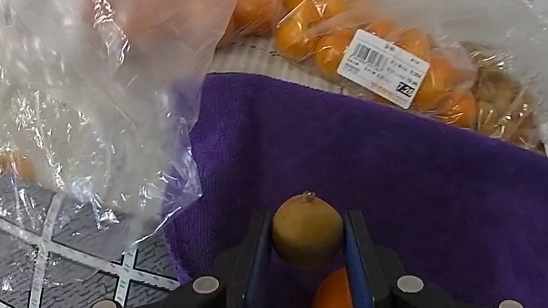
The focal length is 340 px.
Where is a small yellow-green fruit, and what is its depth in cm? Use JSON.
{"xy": [307, 230], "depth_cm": 10.5}
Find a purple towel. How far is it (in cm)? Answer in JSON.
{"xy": [422, 149], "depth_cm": 19.4}
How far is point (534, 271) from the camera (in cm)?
18.7
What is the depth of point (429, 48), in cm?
24.3
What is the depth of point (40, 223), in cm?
11.9
